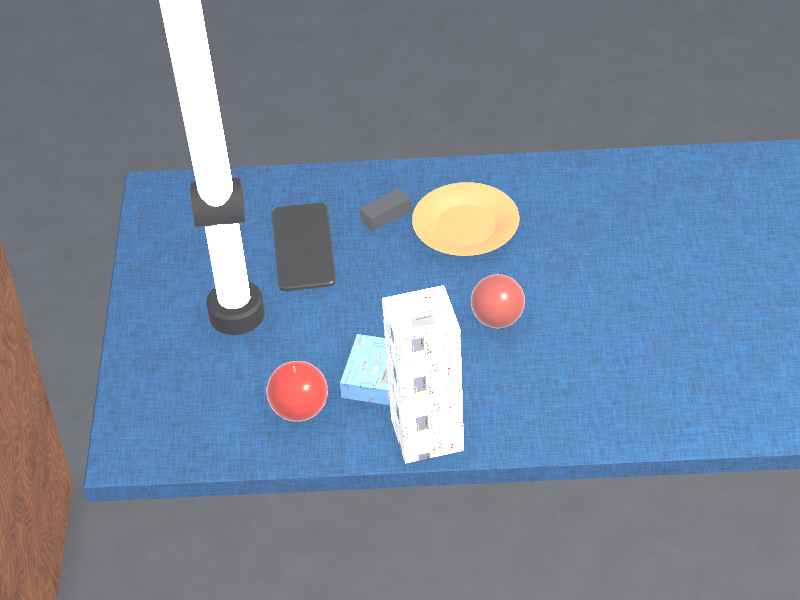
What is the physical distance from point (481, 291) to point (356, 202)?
28.8cm

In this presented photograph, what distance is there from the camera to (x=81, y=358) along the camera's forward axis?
3.043m

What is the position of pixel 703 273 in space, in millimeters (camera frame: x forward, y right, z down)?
(2148, 385, -34)

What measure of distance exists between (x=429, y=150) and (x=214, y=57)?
0.564 m

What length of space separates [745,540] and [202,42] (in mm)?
1372

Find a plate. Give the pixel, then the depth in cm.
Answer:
[465,219], 223.2 cm

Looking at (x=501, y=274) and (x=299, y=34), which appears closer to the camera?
(x=501, y=274)

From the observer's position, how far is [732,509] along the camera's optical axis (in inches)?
108.04

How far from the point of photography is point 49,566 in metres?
2.645

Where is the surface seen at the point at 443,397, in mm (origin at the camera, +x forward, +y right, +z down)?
(1889, 49, 109)

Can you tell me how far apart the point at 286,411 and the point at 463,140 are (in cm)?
153.1

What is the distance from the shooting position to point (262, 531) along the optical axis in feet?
9.046

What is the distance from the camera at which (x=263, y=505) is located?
2794 millimetres

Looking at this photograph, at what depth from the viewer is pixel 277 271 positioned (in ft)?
7.137

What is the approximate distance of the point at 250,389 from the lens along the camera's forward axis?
2.047 meters

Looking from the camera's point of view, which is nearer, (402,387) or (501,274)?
(402,387)

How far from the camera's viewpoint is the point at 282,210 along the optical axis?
225.4cm

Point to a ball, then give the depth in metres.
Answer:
[497, 301], 2.051 metres

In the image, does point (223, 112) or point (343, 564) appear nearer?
point (343, 564)
